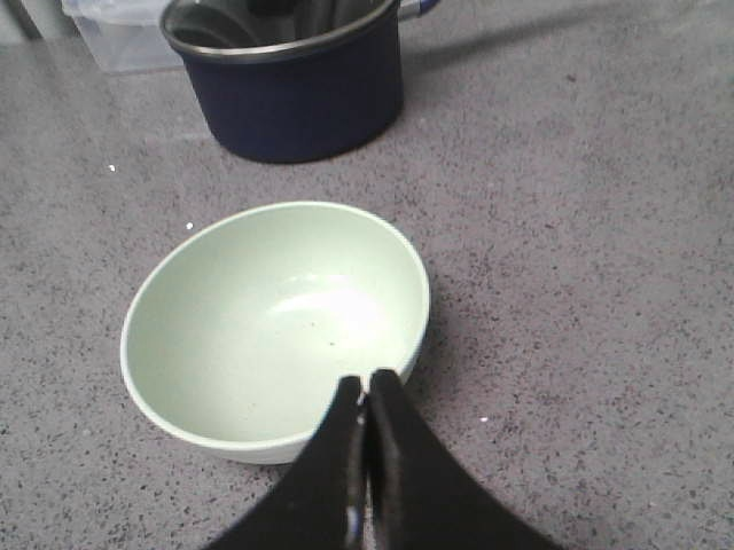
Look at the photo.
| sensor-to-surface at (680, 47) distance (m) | 0.43 |
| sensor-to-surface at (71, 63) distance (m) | 0.54 |
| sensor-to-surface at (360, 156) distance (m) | 0.39 |
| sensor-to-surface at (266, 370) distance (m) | 0.29 |
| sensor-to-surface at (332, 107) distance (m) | 0.38 |
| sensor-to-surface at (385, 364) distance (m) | 0.27 |
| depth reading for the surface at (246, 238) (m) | 0.30 |
